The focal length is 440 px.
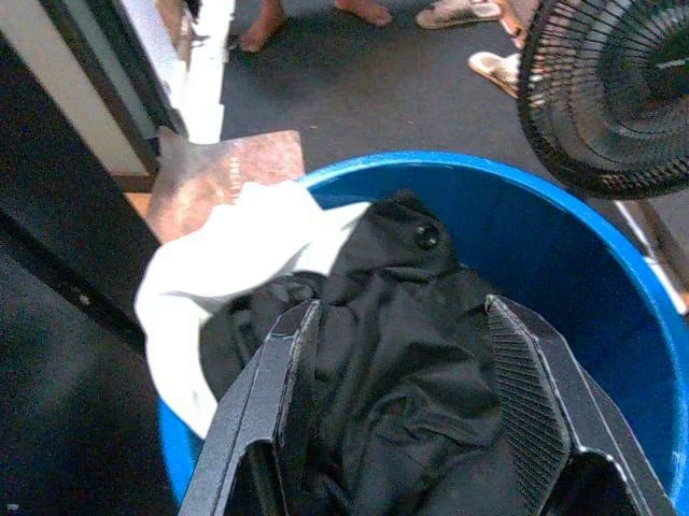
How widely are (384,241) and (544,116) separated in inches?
12.49

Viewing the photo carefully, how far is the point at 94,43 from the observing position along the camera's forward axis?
2.655ft

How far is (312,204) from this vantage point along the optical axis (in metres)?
0.315

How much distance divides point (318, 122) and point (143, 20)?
0.429m

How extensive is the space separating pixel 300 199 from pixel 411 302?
0.108 meters

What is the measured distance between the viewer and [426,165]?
0.328 m

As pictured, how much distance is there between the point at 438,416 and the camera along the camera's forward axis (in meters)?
0.284

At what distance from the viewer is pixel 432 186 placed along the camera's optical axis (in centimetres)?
34.0

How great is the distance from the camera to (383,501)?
0.248 m

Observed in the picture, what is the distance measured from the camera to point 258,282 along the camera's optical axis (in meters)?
0.276

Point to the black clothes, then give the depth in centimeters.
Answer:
[410, 354], 29.3 centimeters

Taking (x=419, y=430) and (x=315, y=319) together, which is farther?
(x=419, y=430)

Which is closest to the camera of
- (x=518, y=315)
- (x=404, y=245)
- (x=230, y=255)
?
(x=518, y=315)

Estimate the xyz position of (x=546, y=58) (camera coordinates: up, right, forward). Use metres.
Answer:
(0.227, 0.228, 0.497)

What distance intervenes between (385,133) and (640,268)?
83.9 cm

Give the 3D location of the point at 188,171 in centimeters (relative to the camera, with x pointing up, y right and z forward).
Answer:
(19.5, -36.4, 100.4)

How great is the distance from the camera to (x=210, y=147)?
1051mm
